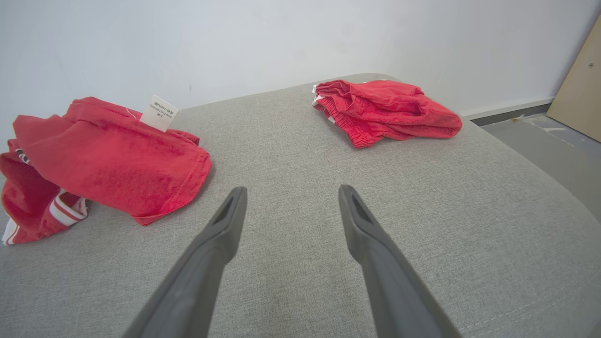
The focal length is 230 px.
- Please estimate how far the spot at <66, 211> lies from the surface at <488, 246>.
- Roughly 406 millimetres.
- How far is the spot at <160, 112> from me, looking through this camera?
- It's roughly 231 millimetres from the lens.
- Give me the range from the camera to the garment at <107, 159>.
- It's about 207 millimetres away.
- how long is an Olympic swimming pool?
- 50 metres
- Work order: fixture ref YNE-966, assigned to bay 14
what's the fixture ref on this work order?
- YNE-966
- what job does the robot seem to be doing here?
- probably sorting or folding clothes
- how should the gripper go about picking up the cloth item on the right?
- Pinch a raised fold from above and lift slowly so it doesn't drag or slip.
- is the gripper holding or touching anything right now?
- No, the jaws are open with nothing between them.
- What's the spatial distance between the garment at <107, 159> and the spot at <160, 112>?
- I get 66 millimetres.
